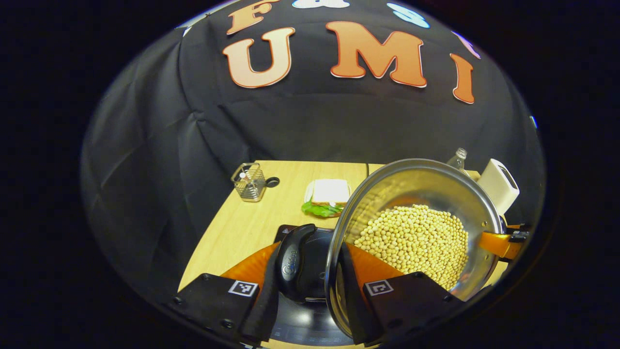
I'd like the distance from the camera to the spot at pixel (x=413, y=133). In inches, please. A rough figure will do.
19 inches.
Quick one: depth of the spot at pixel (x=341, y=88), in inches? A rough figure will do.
17 inches.
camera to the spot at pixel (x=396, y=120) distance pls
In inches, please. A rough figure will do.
19 inches.
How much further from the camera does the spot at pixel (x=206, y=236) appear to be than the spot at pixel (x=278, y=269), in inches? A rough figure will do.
9 inches.
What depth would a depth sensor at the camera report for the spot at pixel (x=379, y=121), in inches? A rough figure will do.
20 inches.
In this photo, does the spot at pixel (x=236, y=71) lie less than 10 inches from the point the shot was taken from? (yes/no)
No.
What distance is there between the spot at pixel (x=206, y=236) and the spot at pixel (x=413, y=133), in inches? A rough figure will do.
32 inches.
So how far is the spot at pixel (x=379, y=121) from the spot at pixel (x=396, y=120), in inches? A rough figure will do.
3 inches.
